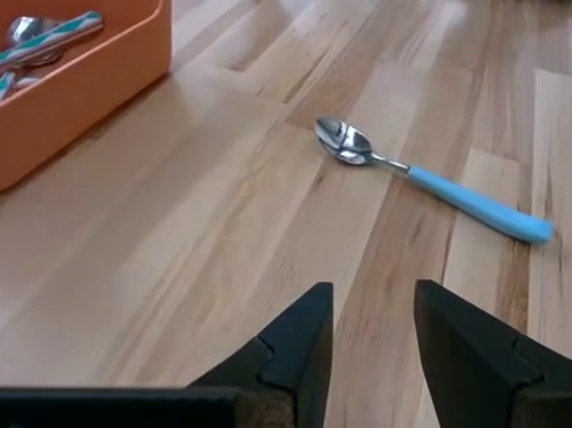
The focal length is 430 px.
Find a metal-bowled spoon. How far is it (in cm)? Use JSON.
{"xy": [344, 142], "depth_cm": 27.0}
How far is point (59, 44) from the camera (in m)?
0.308
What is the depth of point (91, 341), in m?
0.180
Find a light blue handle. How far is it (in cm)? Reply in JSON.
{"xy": [517, 224], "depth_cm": 23.9}
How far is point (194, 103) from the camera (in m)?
0.296
